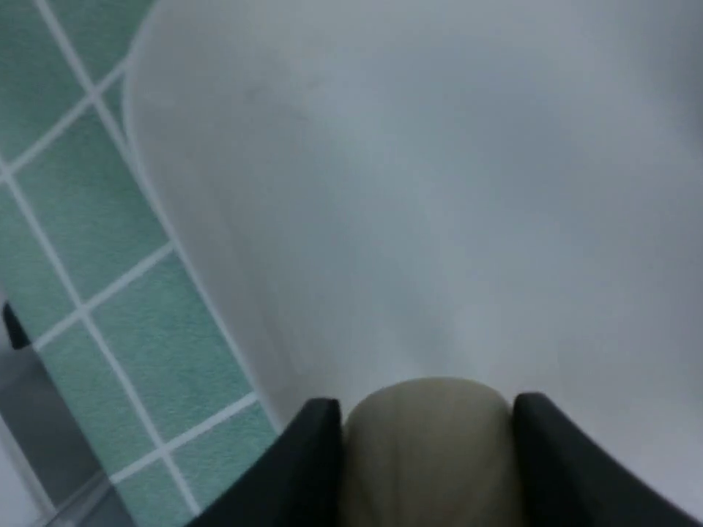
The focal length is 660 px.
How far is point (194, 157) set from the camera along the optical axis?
17.6cm

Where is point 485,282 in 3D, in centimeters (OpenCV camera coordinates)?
(3.2, 0.5, 15.5)

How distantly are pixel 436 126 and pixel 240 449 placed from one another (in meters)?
0.111

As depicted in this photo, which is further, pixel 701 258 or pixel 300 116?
pixel 300 116

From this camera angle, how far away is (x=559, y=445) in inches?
3.61

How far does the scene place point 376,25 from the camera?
0.156 metres

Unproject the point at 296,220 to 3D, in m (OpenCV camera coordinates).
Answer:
(-0.014, -0.011, 0.171)

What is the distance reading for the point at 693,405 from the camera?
140 millimetres

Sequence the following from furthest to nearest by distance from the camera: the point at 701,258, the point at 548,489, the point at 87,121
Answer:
the point at 87,121
the point at 701,258
the point at 548,489

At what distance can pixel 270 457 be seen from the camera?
0.308ft

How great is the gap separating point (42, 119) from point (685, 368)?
191mm

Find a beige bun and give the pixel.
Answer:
(428, 446)

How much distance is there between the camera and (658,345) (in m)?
0.142

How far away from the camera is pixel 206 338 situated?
0.645 ft

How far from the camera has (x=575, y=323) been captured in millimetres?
148

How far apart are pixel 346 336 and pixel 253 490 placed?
86 mm

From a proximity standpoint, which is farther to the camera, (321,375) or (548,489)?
(321,375)

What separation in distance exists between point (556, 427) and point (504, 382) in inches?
2.37

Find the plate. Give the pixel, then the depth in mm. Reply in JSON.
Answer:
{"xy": [428, 183], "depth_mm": 157}
